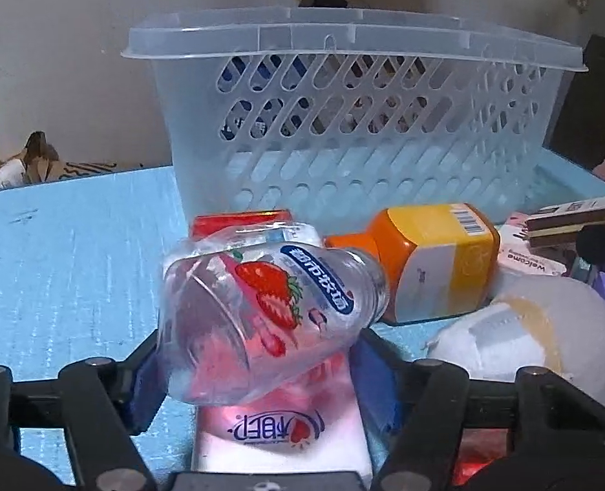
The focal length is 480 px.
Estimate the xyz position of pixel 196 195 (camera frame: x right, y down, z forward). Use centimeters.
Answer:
(-6.0, -2.8, 26.9)

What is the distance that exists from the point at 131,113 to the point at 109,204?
28.33 inches

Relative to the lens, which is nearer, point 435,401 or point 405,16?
point 435,401

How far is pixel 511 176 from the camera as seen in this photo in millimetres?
294

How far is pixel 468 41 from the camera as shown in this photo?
0.736 ft

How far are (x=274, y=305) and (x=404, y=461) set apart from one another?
0.232 feet

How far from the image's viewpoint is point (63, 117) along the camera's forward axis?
92.2 centimetres

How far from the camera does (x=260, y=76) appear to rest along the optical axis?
226 millimetres

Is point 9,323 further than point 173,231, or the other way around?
point 173,231

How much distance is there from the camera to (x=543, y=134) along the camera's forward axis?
28.1cm

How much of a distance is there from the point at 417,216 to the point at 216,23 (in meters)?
0.246

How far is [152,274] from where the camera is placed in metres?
0.255

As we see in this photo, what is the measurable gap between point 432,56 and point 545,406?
19.1 cm

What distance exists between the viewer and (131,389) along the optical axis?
0.099 metres

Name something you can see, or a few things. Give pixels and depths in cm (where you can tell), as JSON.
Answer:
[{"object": "pink-white box", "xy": [282, 431], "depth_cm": 13.4}, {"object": "clear plastic basket", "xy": [353, 114]}, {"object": "white cap", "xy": [534, 340], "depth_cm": 14.2}, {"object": "blue table", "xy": [37, 276], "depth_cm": 24.8}, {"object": "clear strawberry-label bottle", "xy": [269, 314]}, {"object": "orange bottle", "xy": [437, 256], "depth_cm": 20.4}]

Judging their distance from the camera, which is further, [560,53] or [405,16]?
[405,16]

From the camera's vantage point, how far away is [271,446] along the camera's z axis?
13.1cm

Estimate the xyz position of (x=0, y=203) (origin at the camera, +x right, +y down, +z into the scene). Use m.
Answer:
(-0.239, -0.033, 0.328)
